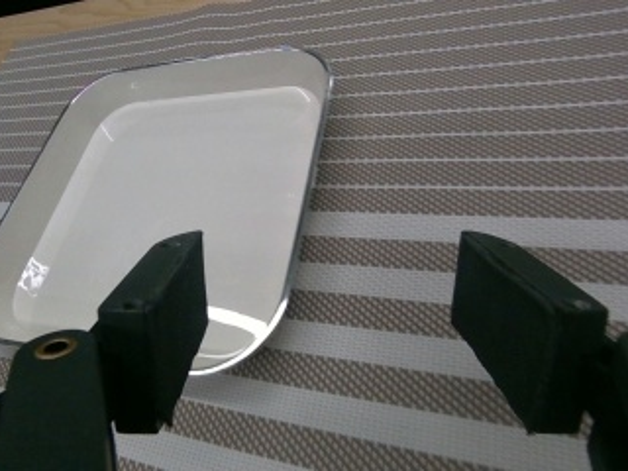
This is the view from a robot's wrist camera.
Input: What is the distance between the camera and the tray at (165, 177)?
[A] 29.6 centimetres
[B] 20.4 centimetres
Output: [B]
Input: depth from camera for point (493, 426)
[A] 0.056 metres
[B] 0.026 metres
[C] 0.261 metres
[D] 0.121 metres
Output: [D]
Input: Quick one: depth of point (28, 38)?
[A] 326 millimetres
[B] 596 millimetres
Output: [A]
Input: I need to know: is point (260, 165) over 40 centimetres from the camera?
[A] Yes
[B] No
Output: [B]
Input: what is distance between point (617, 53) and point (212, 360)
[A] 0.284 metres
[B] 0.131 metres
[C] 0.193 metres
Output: [C]
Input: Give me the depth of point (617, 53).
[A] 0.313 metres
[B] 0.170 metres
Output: [B]
